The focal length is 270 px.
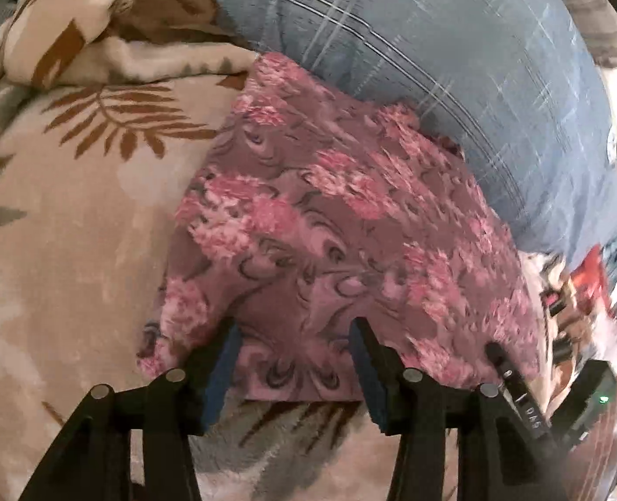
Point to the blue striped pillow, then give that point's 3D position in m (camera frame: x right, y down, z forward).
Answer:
(461,64), at (0.181, -0.216, 0.223)

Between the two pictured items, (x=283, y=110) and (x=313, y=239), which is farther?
(x=283, y=110)

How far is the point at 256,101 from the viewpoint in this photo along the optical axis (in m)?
0.17

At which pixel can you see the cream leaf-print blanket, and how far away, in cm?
(67,231), 8.7 cm

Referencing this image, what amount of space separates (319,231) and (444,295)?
0.12 meters

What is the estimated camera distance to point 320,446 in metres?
0.11

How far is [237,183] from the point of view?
130 millimetres

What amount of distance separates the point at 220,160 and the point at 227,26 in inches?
6.63

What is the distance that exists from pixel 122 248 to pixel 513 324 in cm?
38.8

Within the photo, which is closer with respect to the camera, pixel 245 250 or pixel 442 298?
pixel 245 250

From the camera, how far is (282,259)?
0.414 feet

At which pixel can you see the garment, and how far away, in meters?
(329, 239), 0.147 meters

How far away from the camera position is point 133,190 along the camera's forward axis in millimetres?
115

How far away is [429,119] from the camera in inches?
10.86

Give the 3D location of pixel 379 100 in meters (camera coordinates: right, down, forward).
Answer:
(0.080, -0.166, 0.261)

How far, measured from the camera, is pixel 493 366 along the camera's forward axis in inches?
7.81

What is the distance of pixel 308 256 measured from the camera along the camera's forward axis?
135mm

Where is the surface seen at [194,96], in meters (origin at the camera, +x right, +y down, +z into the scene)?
(-0.084, -0.116, 0.165)

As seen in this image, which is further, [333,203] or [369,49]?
[369,49]

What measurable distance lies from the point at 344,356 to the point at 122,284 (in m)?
0.11
